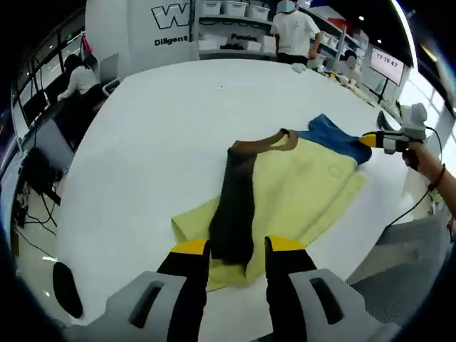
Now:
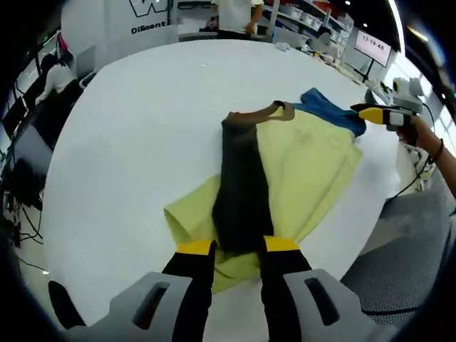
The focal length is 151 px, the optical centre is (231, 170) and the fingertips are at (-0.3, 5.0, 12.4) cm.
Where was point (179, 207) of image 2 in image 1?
[183, 219]
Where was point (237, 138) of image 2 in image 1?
[238, 166]
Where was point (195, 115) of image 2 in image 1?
[207, 139]
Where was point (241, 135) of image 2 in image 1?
[242, 163]
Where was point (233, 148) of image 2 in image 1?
[233, 174]
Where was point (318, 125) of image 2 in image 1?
[321, 154]
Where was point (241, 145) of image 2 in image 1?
[239, 172]
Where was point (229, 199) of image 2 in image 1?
[224, 218]
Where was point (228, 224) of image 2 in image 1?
[222, 237]
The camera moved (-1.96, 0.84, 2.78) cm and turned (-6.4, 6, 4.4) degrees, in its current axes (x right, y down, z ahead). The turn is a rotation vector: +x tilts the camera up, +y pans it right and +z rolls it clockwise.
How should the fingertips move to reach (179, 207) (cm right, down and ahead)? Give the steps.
Match in image 1: (183, 219)
Lens distortion: small
With the camera's turn undone = (183, 219) rotated by (6.4, -6, -4.4) degrees = (170, 207)
Parallax in x = 170 - 179 = -9 px, too small to triangulate
Estimated depth ≈ 14.2 cm
Right of the camera ≈ -5.2 cm
Down from the camera ≈ 3.7 cm
From the fingertips = (right, down, depth) - fingertips = (-5.2, 3.7, 14.2) - (-0.3, 5.0, 12.4) = (-4.9, -1.3, 1.8) cm
Between the fingers? no
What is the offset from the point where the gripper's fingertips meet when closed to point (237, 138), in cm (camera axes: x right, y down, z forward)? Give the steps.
Match in image 1: (238, 166)
Lens distortion: small
With the camera's turn undone = (238, 166) rotated by (6.4, -6, -4.4) degrees = (221, 149)
Parallax in x = 221 - 237 = -16 px
Pixels from centre = 221 - 231 = -10 px
Depth = (focal length · move right - pixels from centre · move ahead) / parallax = (151 · (-1.96) - (-10) · 2.78) / (-16) = (-295.96 - (-27.8)) / (-16) = -268.16 / (-16) = 16.8 cm
Right of the camera = (x - centre x) · depth / focal length = (237 - 231) · 16.8 / 151 = 0.7 cm
Down from the camera = (y - centre y) · depth / focal length = (138 - 170) · 16.8 / 151 = -3.6 cm
From the fingertips = (right, down, depth) - fingertips = (0.7, -3.6, 16.8) - (-0.3, 5.0, 12.4) = (1.0, -8.6, 4.4) cm
Between the fingers? no
